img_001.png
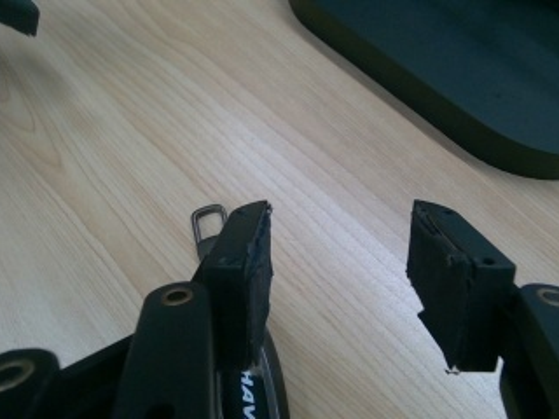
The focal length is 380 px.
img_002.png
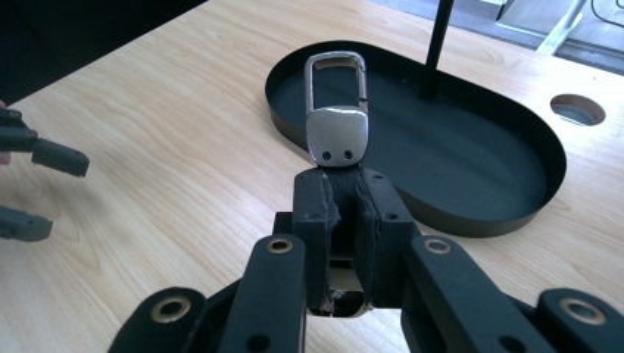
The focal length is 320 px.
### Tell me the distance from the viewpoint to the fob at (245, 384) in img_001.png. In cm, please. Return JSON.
{"result_cm": 18.0}

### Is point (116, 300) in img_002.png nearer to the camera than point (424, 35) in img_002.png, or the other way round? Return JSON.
{"result": "point (116, 300) in img_002.png"}

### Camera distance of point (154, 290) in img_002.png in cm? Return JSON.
{"result_cm": 25.0}

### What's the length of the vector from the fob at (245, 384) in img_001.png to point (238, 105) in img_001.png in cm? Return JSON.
{"result_cm": 18.0}

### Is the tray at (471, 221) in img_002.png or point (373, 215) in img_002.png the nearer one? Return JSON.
{"result": "point (373, 215) in img_002.png"}

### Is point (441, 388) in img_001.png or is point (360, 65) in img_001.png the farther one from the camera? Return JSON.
{"result": "point (360, 65) in img_001.png"}

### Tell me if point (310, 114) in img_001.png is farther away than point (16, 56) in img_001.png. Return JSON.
{"result": false}

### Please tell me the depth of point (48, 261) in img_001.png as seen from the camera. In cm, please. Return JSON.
{"result_cm": 23.9}

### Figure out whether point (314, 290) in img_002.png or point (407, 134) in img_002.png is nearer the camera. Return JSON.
{"result": "point (314, 290) in img_002.png"}

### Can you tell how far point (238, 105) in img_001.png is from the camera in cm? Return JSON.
{"result_cm": 27.0}

